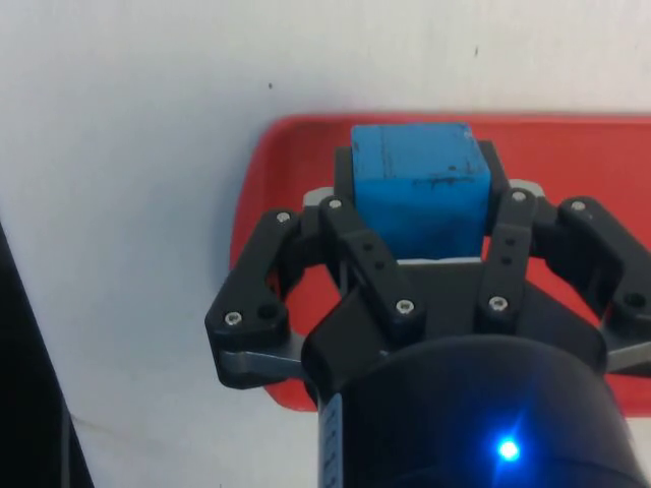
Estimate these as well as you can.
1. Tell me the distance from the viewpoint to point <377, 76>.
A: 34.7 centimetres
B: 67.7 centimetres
A
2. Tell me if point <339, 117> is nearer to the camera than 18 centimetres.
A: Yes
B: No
B
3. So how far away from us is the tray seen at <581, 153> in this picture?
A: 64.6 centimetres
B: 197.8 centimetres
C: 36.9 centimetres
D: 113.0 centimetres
C
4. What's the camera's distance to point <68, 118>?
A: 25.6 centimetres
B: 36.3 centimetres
B
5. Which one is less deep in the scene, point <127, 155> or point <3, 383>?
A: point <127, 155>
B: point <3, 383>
A
